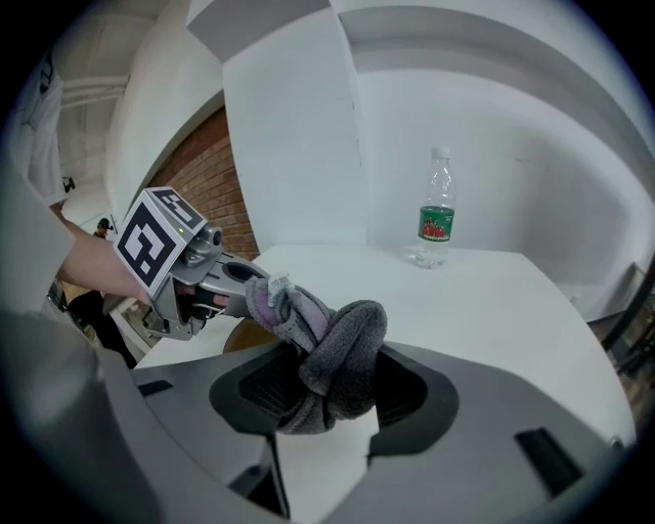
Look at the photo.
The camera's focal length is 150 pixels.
Q: Compare point <199, 191> with point <357, 222>: which one is closer to the camera? Tell me briefly.
A: Point <357, 222>, I think.
Q: Which would the camera see as farther away: point <193, 311> or point <273, 271>? Answer in a sentence.
A: I think point <273, 271>.
Q: What depth would a depth sensor at the camera report for point <362, 203>, in m? Tell me briefly.
A: Roughly 0.380 m from the viewpoint.
Q: Is it point <378, 344> or point <401, 190> that's farther from the camera? Answer in a sentence.
A: My answer is point <401, 190>.
Q: How far are point <357, 222> and point <362, 203> from each other, in m? Tell me briefly.
A: Just about 0.055 m.
